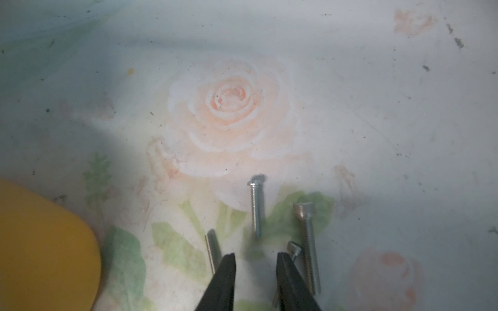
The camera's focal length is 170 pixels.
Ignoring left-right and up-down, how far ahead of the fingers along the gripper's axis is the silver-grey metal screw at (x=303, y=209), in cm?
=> About 2.2cm along the axis.
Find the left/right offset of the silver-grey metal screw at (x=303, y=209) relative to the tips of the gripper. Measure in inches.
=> 1.2in right.
